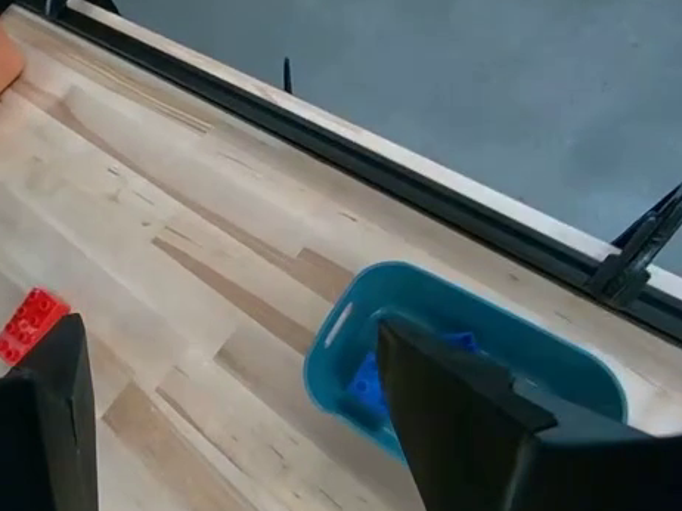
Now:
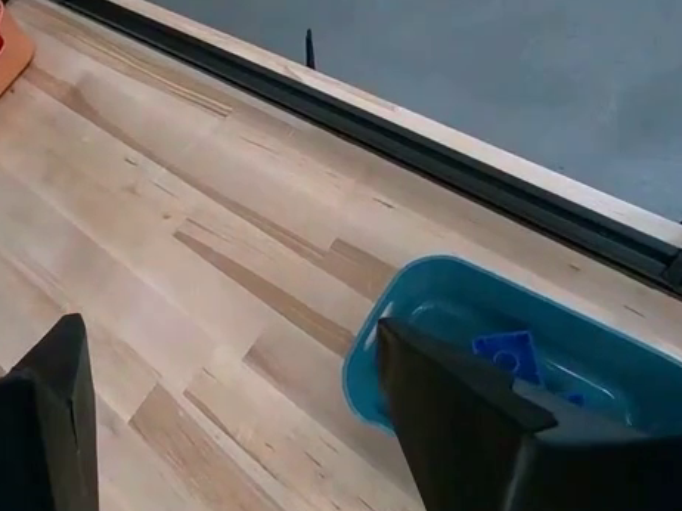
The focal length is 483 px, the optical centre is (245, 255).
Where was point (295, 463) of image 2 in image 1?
[260, 455]
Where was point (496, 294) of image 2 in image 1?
[443, 298]
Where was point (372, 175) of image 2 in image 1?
[338, 190]
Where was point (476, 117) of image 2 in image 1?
[443, 148]
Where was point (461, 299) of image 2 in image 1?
[413, 303]
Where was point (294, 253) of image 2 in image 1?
[264, 260]
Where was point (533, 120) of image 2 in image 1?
[496, 153]
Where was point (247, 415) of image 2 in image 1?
[215, 410]
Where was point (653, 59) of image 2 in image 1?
[603, 102]
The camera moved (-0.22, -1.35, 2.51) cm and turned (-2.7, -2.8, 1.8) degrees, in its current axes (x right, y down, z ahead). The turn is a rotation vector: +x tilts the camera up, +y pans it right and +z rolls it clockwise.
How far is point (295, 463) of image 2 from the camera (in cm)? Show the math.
In image 1: (260, 455)
Lens distortion: small
Corrected for the turn = (260, 455) rotated by (2.7, 2.8, -1.8) degrees = (289, 428)
Parallax in y = 428 - 463 = -35 px
Pixels from centre = 428 - 255 = 173 px
Depth = (focal length * move down - pixels from centre * move ahead) / parallax = (483 * (-1.35) - 173 * 2.51) / (-35) = (-652.05 - 434.23) / (-35) = -1086.28 / (-35) = 31.0 cm
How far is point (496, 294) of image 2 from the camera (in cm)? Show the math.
In image 1: (443, 298)
Lens distortion: small
Corrected for the turn = (443, 298) rotated by (2.7, 2.8, -1.8) degrees = (471, 269)
Parallax in x = 471 - 496 = -25 px
Pixels from centre = 471 - 245 = 226 px
Depth = (focal length * move right - pixels from centre * move ahead) / parallax = (483 * (-0.22) - 226 * 2.51) / (-25) = (-106.26 - 567.26) / (-25) = -673.52 / (-25) = 26.9 cm
